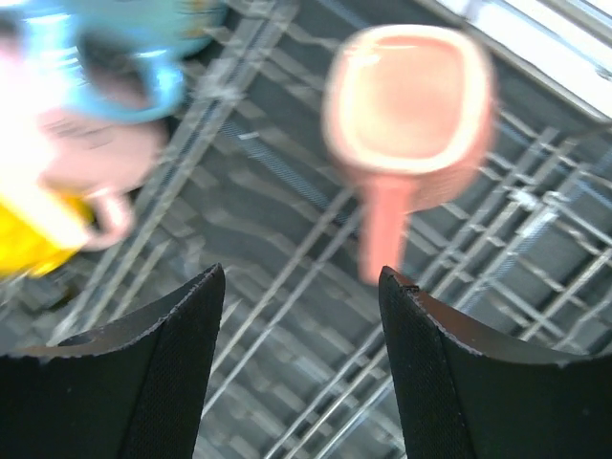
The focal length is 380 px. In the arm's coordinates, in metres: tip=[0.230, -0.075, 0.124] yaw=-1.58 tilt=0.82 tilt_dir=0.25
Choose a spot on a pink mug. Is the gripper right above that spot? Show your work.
Pink mug: pixel (408, 110)
Spot straight below the gripper: (342, 244)
Gap right in the picture ≈ 0.040 m
Gap up in the picture ≈ 0.061 m
Picture right, in the arm's axes = (cos(yaw), sin(yaw)) = (cos(-1.58), sin(-1.58)) = (-0.009, -1.000)
Picture up, in the arm's axes = (-sin(yaw), cos(yaw)) = (1.000, -0.009)
Move = gap right * picture right + gap up * picture up = 0.040 * (-0.009, -1.000) + 0.061 * (1.000, -0.009) = (0.061, -0.041) m
Goal = tip + move = (0.230, -0.075) + (0.061, -0.041) = (0.291, -0.116) m
Distance to move = sqrt(0.061^2 + (-0.041)^2) = 0.073 m
Lined up (within 0.02 m)? 0.073 >= 0.02, so no
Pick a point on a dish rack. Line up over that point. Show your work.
Dish rack: pixel (245, 193)
Spot straight below the gripper: (342, 244)
Gap right in the picture ≈ -0.067 m
Gap up in the picture ≈ 0.031 m
Picture right, in the arm's axes = (cos(yaw), sin(yaw)) = (cos(-1.58), sin(-1.58)) = (-0.009, -1.000)
Picture up, in the arm's axes = (-sin(yaw), cos(yaw)) = (1.000, -0.009)
Move = gap right * picture right + gap up * picture up = -0.067 * (-0.009, -1.000) + 0.031 * (1.000, -0.009) = (0.032, 0.067) m
Goal = tip + move = (0.230, -0.075) + (0.032, 0.067) = (0.262, -0.008) m
Distance to move = sqrt(0.032^2 + 0.067^2) = 0.074 m
Lined up to begin with (within 0.02 m)? 0.074 >= 0.02, so no
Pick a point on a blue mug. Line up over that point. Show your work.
Blue mug: pixel (160, 31)
Spot straight below the gripper: (342, 244)
Gap right in the picture ≈ -0.092 m
Gap up in the picture ≈ 0.119 m
Picture right, in the arm's axes = (cos(yaw), sin(yaw)) = (cos(-1.58), sin(-1.58)) = (-0.009, -1.000)
Picture up, in the arm's axes = (-sin(yaw), cos(yaw)) = (1.000, -0.009)
Move = gap right * picture right + gap up * picture up = -0.092 * (-0.009, -1.000) + 0.119 * (1.000, -0.009) = (0.120, 0.091) m
Goal = tip + move = (0.230, -0.075) + (0.120, 0.091) = (0.350, 0.016) m
Distance to move = sqrt(0.120^2 + 0.091^2) = 0.151 m
Lined up to begin with (within 0.02 m)? 0.151 >= 0.02, so no
